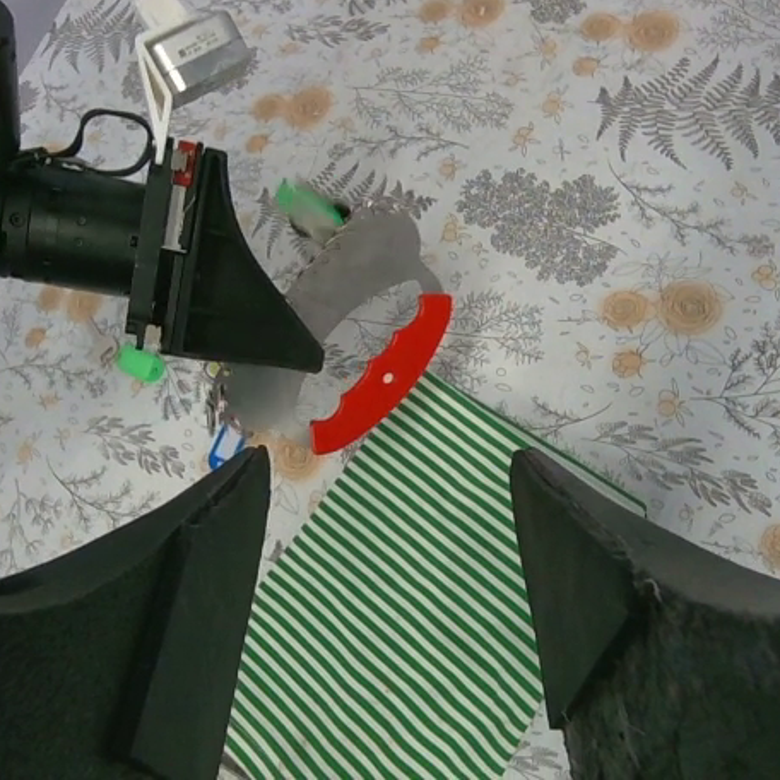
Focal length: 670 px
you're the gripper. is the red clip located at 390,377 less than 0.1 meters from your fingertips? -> No.
